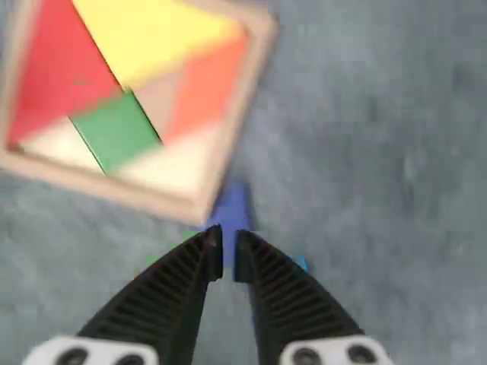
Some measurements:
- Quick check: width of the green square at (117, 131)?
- About 3.4 cm
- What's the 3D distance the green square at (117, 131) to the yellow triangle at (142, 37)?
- About 4.8 cm
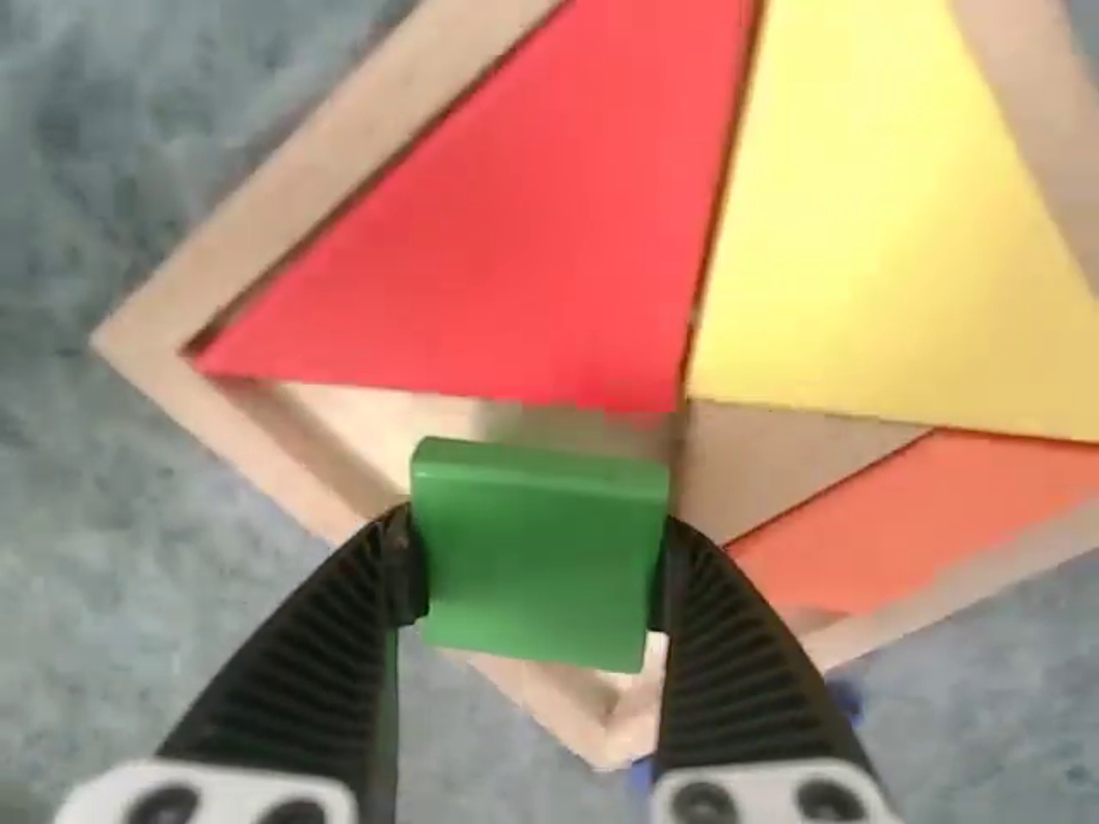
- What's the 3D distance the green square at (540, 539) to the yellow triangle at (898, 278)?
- About 6.0 cm
